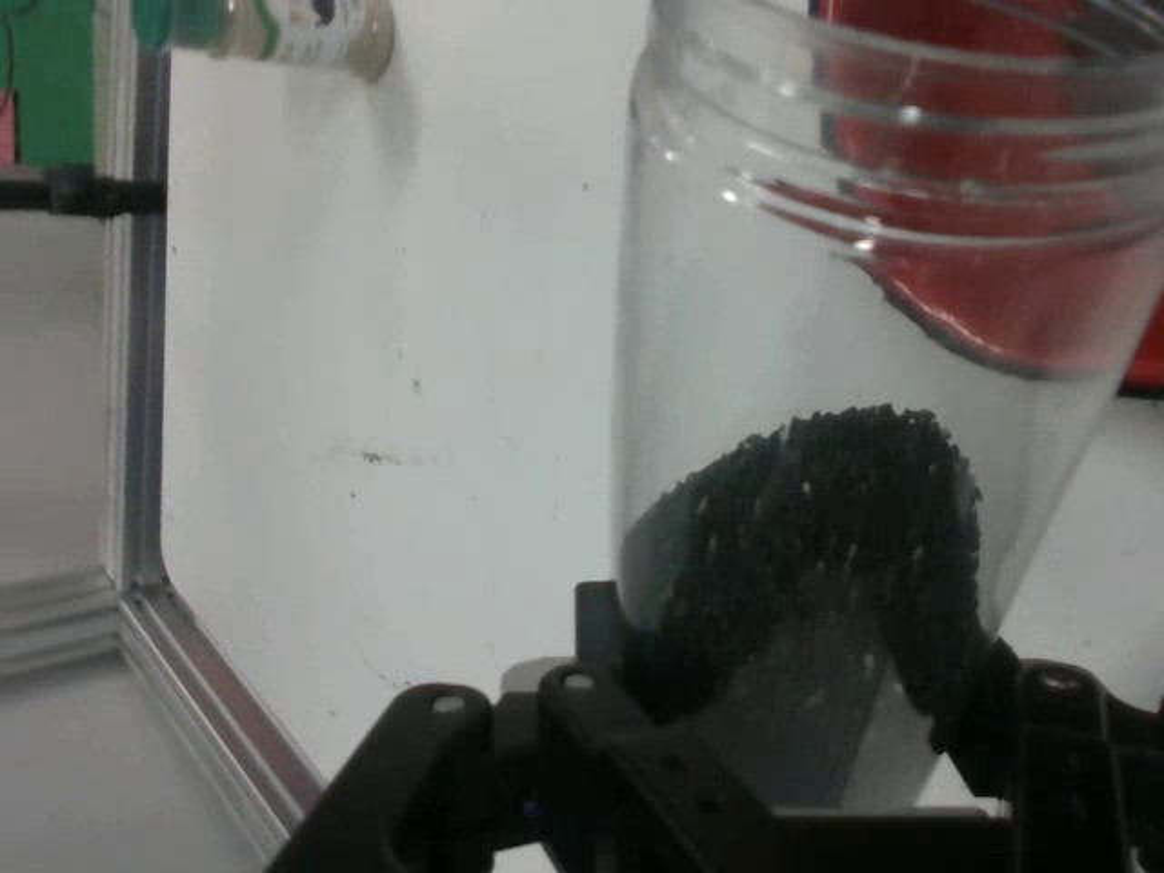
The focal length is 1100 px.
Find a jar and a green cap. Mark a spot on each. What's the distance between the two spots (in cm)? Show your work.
Jar: pixel (350, 35), depth ≈ 47.5 cm
Green cap: pixel (159, 31), depth ≈ 43.3 cm
Gap across the image ≈ 6.7 cm
Depth gap = 47.5 - 43.3 = 4.2 cm
Total distance = √(gap across the image² + depth gap²) = √(6.7² + 4.2²) = 7.9 cm
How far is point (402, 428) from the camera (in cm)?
52.2
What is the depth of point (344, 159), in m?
0.532
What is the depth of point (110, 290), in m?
0.934
